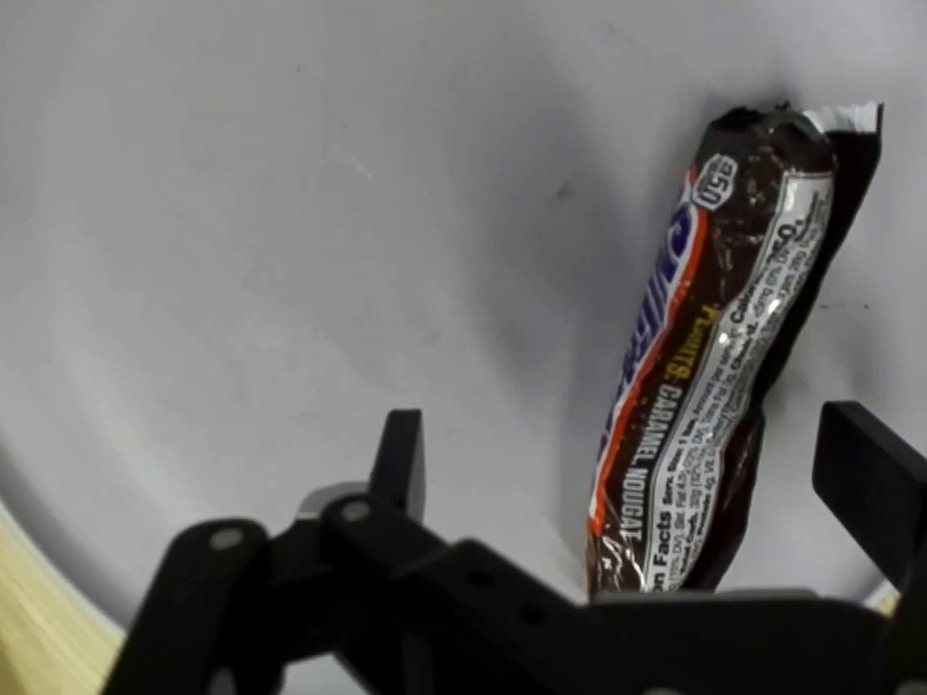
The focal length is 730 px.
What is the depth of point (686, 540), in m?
0.17
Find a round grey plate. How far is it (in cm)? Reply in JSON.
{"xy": [282, 216], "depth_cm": 18.2}
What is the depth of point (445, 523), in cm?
20.4
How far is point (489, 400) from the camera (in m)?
0.19
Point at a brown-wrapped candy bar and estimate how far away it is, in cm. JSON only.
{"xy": [785, 161], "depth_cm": 14.0}
